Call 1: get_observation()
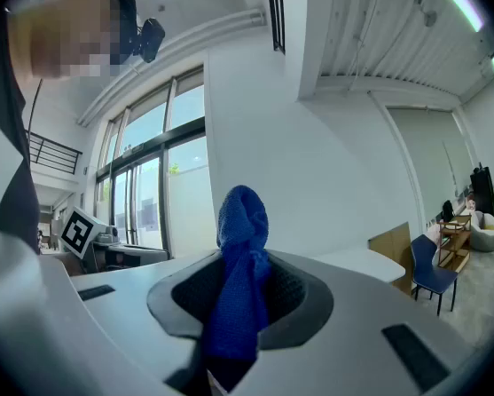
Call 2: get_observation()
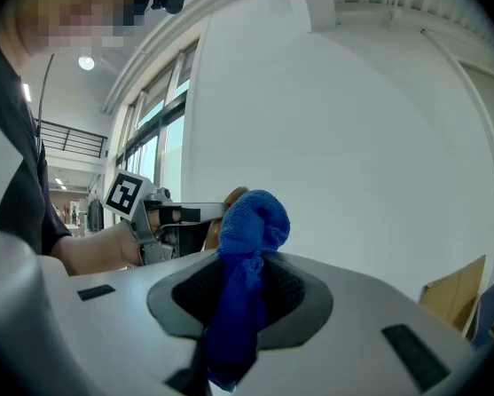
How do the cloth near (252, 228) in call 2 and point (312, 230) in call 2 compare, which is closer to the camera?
The cloth near (252, 228) in call 2.
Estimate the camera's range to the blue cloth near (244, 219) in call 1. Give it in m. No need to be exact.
0.1 m.
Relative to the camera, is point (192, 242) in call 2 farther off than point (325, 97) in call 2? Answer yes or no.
No.
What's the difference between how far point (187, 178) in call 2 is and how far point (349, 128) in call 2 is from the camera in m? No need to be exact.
0.4 m.
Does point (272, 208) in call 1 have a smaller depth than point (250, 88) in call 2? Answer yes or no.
No.
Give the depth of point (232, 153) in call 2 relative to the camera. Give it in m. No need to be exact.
0.7 m.
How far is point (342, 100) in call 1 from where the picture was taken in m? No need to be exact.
1.2 m.
